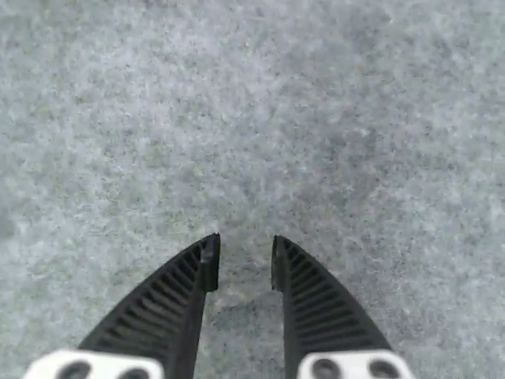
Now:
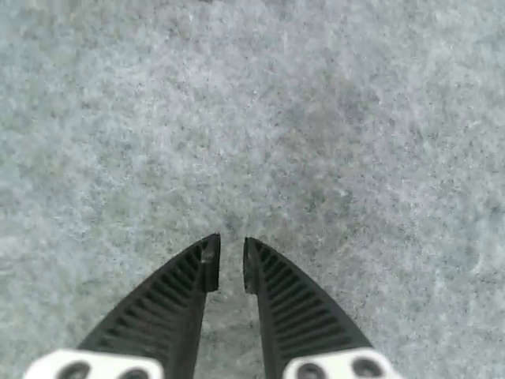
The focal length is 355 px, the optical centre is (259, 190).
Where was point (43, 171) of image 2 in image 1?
[54, 174]
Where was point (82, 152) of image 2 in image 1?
[87, 147]
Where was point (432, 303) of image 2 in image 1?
[489, 233]
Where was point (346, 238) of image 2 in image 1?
[376, 180]
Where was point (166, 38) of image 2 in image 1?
[143, 10]
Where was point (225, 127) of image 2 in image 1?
[223, 90]
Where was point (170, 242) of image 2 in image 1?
[190, 220]
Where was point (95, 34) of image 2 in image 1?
[73, 25]
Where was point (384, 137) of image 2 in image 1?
[402, 60]
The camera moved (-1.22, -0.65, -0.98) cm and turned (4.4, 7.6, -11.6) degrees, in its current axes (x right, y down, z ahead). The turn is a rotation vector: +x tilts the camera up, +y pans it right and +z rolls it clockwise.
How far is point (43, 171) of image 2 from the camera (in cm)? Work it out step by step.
In image 1: (54, 174)
Lens distortion: small
With the camera's turn undone = (54, 174) rotated by (-4.4, -7.6, 11.6) degrees = (-7, 151)
Parallax in x = -7 - 43 = -50 px
Pixels from centre = -7 - 259 = -266 px
Depth = (focal length · move right - pixels from centre · move ahead) / parallax = (355 · (-1.22) - (-266) · (-0.98)) / (-50) = (-433.1 - 260.68) / (-50) = -693.78 / (-50) = 13.9 cm
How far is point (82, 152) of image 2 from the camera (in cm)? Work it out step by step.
In image 1: (87, 147)
Lens distortion: small
With the camera's turn undone = (87, 147) rotated by (-4.4, -7.6, 11.6) degrees = (38, 131)
Parallax in x = 38 - 82 = -44 px
Pixels from centre = 38 - 259 = -221 px
Depth = (focal length · move right - pixels from centre · move ahead) / parallax = (355 · (-1.22) - (-221) · (-0.98)) / (-44) = (-433.1 - 216.58) / (-44) = -649.68 / (-44) = 14.8 cm
